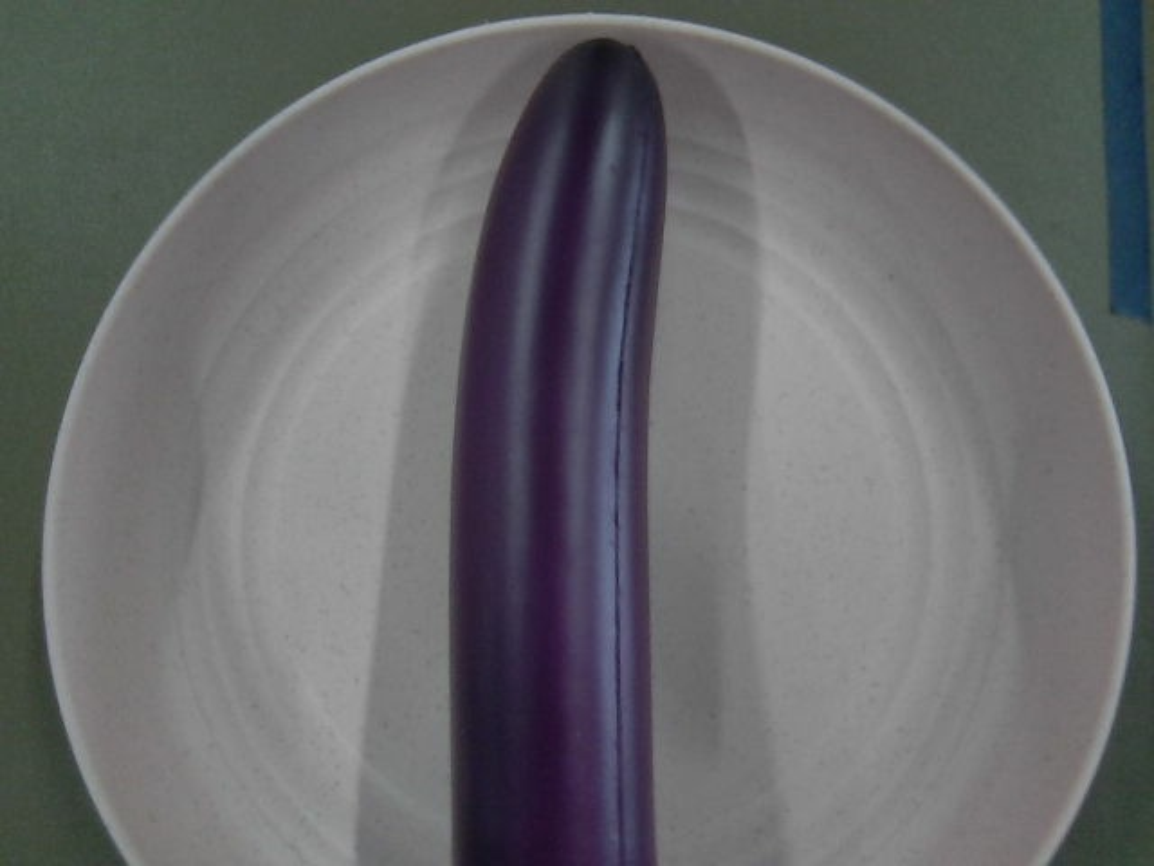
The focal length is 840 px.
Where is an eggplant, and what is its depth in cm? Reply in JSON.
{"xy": [550, 560], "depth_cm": 15.2}
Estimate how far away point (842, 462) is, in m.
0.20
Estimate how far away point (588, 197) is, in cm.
16.7
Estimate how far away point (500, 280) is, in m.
0.17
